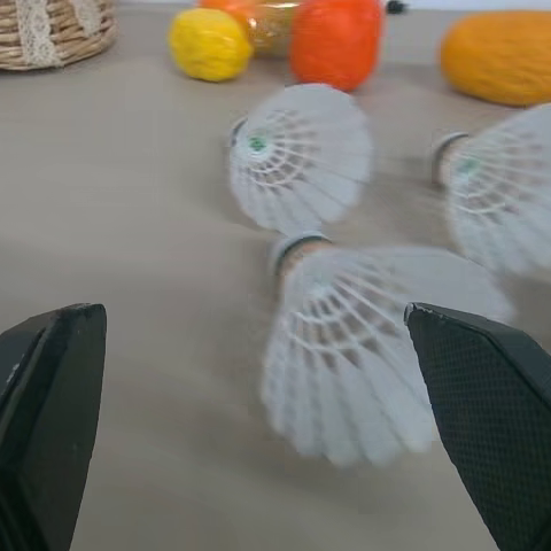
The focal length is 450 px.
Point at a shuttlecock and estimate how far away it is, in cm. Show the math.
Position in the image: (301, 148)
Edges: (230, 172), (371, 144)
Size in the image = √((371 - 230)² + (172 - 144)²) = 144 px
Physical size ≈ 6.7 cm
Depth = focal length · physical size / size in the image = 450 · 6.7 / 144 = 20.9 cm
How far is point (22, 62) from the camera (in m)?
0.37
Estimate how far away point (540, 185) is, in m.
0.17
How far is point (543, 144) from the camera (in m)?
0.18
